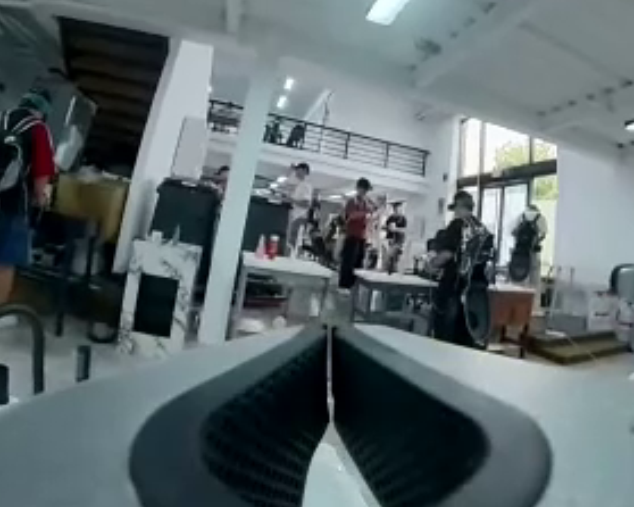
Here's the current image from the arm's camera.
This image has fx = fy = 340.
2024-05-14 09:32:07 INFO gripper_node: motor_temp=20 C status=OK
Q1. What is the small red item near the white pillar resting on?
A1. The small red item is on a white-topped table.

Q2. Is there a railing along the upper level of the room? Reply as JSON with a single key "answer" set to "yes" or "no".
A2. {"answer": "yes"}

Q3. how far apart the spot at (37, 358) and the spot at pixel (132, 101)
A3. 4.04 m

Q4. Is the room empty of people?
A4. No, several people are there.

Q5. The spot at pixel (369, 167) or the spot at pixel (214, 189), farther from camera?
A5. The spot at pixel (369, 167)

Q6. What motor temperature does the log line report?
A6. The log line reports a motor temperature of 20 C.

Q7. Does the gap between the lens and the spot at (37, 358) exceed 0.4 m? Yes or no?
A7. Yes

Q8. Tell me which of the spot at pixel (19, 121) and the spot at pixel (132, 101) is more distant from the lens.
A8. The spot at pixel (132, 101)

